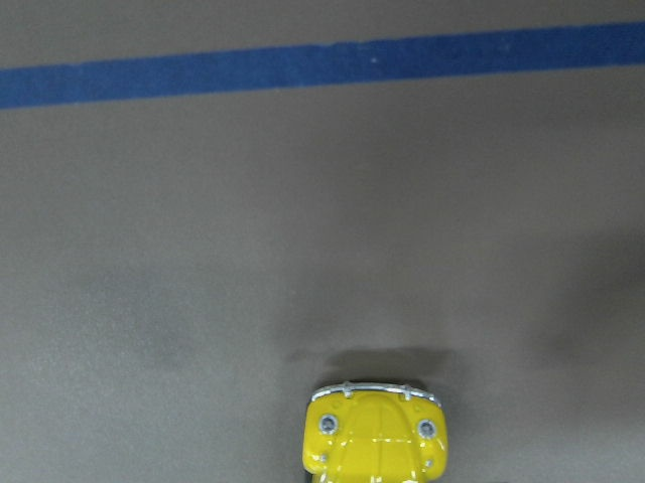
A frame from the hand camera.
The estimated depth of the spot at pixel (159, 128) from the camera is 13.0 cm.
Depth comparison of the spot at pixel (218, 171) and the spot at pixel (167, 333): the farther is the spot at pixel (167, 333).
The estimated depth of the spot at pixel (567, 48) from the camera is 11.9 cm.
